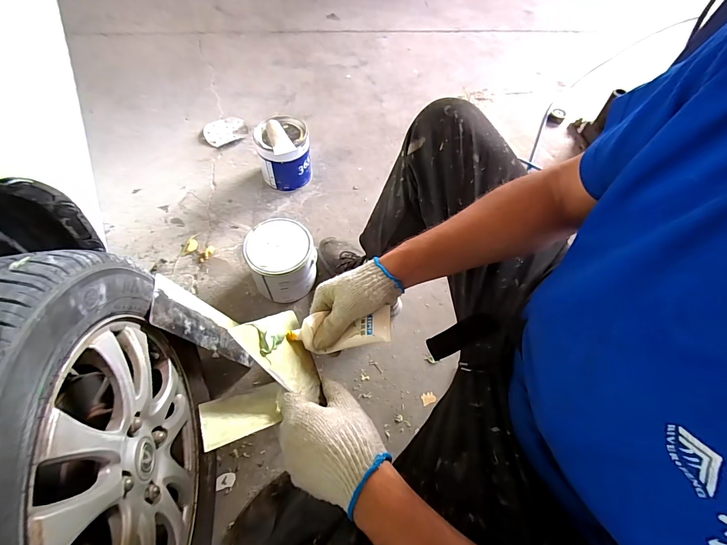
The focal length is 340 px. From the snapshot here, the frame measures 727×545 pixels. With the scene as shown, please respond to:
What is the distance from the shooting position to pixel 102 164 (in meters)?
1.084

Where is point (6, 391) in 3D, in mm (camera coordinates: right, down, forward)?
(-273, 91, 263)

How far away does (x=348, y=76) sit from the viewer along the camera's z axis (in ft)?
4.478

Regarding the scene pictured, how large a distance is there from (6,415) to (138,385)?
221 mm

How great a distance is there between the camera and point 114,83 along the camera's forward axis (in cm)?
131.7

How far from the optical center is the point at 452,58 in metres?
1.435

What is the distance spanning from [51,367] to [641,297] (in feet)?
1.570

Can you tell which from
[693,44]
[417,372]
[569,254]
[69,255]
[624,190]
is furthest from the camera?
[693,44]

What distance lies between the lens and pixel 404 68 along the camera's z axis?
4.549ft

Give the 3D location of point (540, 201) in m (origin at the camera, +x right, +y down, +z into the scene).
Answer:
(0.193, -0.078, 0.377)

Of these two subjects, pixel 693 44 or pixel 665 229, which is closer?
pixel 665 229

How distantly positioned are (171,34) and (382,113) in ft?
3.427

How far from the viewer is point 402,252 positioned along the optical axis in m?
0.405

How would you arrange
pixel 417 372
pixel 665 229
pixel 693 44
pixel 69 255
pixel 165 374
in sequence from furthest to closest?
pixel 693 44, pixel 417 372, pixel 165 374, pixel 69 255, pixel 665 229

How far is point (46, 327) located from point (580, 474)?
0.464 metres

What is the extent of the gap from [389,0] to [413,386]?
1860 mm

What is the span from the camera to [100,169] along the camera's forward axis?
3.479 ft

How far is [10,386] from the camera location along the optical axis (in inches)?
10.51

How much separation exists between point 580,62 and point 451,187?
156.3 cm

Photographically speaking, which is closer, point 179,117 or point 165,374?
point 165,374

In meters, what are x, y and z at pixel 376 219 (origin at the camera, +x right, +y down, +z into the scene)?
(0.028, -0.109, 0.713)

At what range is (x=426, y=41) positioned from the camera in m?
1.503

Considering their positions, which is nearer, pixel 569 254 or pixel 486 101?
pixel 569 254
